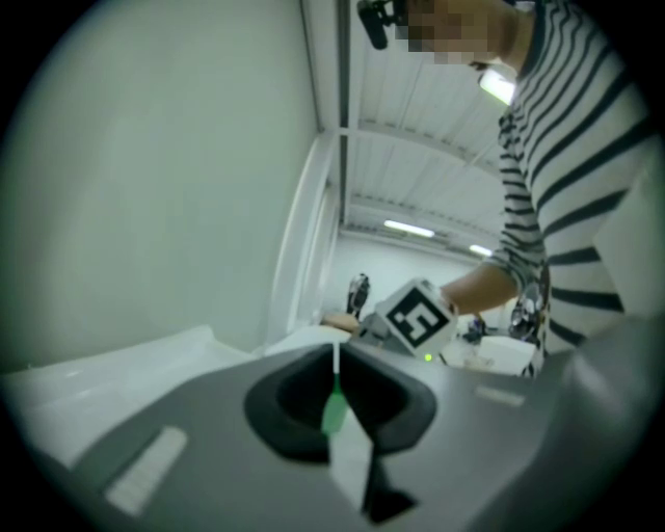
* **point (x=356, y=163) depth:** 6.9 feet
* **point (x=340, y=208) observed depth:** 11.1 feet
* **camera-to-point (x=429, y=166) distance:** 5.8 feet
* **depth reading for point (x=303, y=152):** 3.8 feet
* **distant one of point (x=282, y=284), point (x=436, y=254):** Point (x=436, y=254)
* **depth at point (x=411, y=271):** 13.9 feet
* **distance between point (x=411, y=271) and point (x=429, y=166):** 10.0 feet
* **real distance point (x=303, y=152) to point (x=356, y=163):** 4.1 feet
